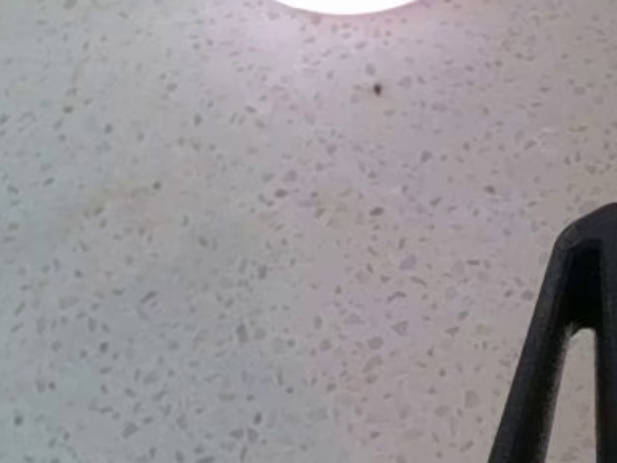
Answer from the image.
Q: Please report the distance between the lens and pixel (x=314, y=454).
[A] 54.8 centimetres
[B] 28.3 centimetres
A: B
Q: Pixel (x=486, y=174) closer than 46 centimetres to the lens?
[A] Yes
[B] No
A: A
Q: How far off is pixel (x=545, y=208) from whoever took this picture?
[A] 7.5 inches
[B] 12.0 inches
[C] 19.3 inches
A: B
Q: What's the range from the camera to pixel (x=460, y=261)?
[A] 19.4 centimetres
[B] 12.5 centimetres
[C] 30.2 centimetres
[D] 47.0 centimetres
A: C
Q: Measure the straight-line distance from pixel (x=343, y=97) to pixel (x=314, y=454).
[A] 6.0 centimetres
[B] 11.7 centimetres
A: B
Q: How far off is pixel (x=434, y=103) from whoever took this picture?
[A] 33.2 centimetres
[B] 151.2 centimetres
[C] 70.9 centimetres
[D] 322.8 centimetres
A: A
